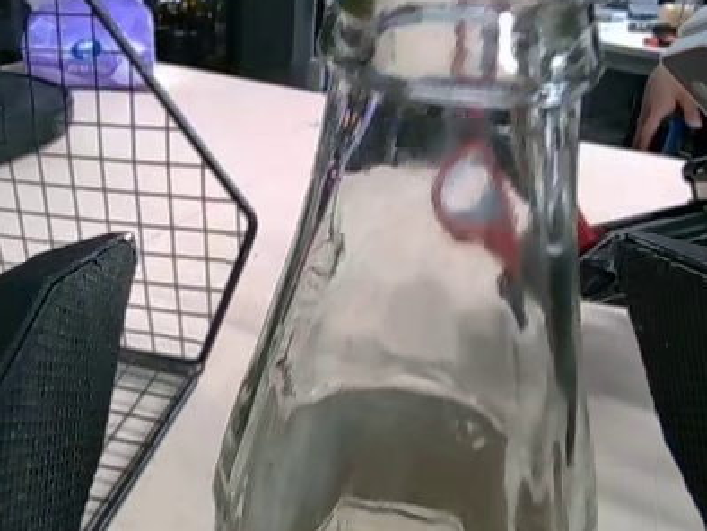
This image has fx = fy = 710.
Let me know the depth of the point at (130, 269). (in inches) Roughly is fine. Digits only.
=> 4
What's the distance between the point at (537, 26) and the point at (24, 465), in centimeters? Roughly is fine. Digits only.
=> 7
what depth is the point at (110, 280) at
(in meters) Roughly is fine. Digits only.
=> 0.09
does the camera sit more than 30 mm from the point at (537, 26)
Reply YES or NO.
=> YES
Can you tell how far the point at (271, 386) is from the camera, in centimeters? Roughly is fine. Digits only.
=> 8
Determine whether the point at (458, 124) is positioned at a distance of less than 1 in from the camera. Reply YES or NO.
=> NO
